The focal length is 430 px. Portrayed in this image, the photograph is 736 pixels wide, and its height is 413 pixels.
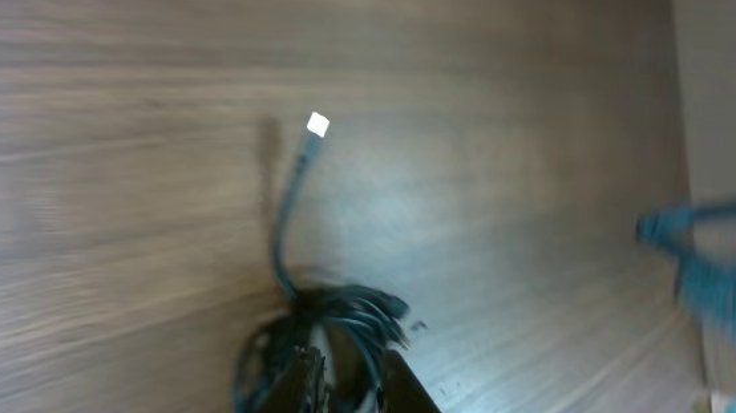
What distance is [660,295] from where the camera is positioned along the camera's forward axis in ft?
2.241

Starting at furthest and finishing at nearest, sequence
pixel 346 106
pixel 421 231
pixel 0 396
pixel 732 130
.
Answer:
pixel 732 130, pixel 421 231, pixel 346 106, pixel 0 396

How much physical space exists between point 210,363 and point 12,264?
12.2 cm

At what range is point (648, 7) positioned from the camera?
2.269ft

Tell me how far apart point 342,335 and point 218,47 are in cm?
22.3

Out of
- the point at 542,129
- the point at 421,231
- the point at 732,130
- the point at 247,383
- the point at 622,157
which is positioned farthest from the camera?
the point at 732,130

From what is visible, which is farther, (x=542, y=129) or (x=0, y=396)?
(x=542, y=129)

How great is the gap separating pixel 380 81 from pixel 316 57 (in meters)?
0.061

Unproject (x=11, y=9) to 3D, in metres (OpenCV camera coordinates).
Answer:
(-0.186, -0.103, 0.220)

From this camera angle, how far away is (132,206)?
0.248 metres

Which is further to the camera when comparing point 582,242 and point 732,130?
point 732,130

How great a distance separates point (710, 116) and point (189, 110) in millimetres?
832

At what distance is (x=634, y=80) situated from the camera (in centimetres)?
65.2

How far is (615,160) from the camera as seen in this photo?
60.9cm

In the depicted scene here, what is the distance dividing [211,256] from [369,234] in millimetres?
128

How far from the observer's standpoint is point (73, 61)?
0.770ft

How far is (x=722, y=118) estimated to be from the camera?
28.52 inches

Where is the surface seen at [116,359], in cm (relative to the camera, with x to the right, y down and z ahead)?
(-14.5, 8.8, 23.9)

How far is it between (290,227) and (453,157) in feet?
0.602

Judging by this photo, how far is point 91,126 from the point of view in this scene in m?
0.238

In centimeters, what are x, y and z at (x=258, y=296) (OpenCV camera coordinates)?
(-7.5, 6.2, 29.2)

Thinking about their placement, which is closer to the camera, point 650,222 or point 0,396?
point 0,396

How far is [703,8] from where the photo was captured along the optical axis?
0.724 metres
